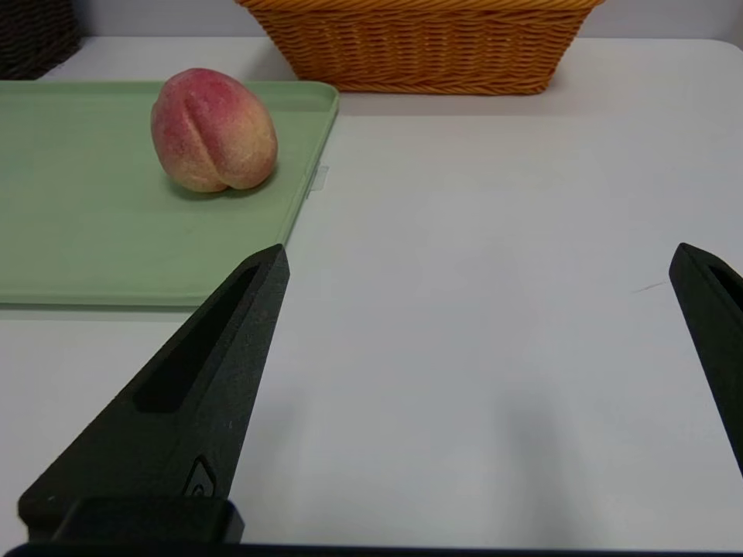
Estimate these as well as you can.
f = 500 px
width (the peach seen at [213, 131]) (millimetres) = 70
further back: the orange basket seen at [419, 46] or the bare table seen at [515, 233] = orange basket
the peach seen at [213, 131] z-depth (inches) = 11.3
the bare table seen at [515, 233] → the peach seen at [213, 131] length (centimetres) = 18.5
